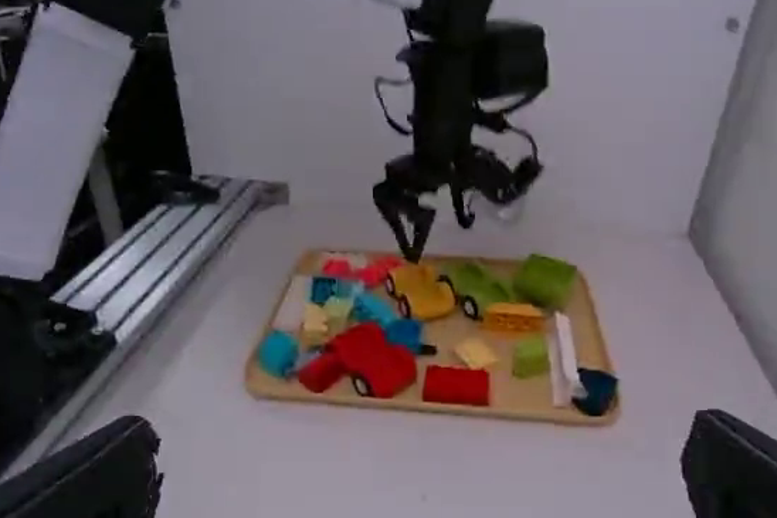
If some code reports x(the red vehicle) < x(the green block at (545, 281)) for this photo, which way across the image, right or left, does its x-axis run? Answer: right
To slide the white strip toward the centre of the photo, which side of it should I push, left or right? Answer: right
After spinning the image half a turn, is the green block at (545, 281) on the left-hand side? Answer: yes
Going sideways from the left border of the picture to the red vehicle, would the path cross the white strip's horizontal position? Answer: no
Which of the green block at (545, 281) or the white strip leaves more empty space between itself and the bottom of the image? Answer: the green block
